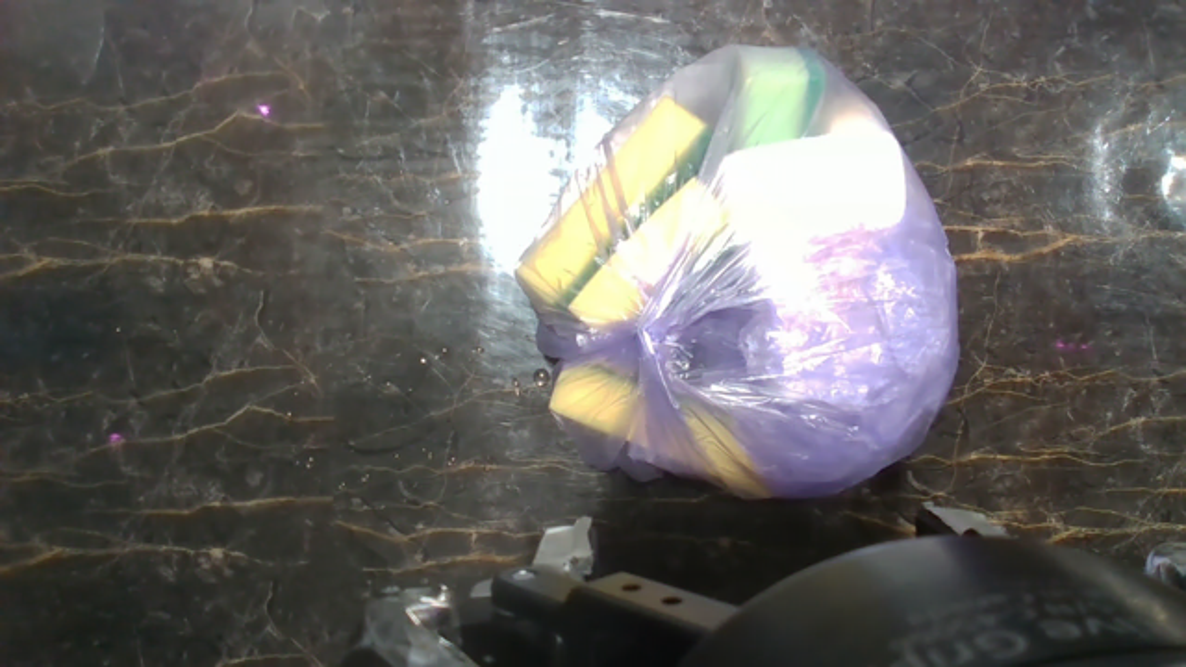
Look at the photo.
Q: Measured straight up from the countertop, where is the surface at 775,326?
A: 0.120 metres.
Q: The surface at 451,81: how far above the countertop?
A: 0.000 metres.
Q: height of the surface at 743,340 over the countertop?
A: 0.115 metres.
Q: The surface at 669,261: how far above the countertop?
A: 0.109 metres.
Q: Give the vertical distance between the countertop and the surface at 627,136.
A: 0.070 metres.
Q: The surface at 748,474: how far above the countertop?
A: 0.102 metres.
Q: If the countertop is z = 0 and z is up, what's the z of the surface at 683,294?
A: 0.116 metres.
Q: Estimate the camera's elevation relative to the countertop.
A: 0.424 metres.
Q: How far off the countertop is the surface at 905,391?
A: 0.116 metres.
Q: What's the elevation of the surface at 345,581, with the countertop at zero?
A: 0.000 metres.
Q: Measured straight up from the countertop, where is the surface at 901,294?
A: 0.120 metres.
